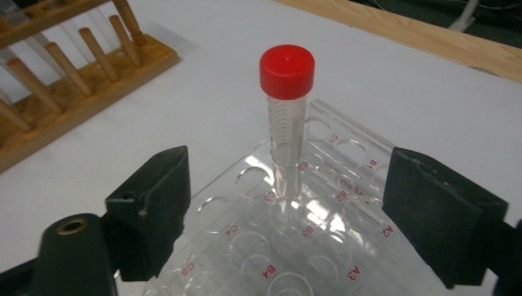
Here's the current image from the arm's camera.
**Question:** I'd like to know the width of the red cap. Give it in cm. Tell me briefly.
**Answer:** 1.9 centimeters, roughly.

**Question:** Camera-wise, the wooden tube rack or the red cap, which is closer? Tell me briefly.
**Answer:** I'd say the red cap.

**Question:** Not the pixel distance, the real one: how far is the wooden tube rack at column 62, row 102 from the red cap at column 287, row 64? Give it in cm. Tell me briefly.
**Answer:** Close to 27.2 centimeters.

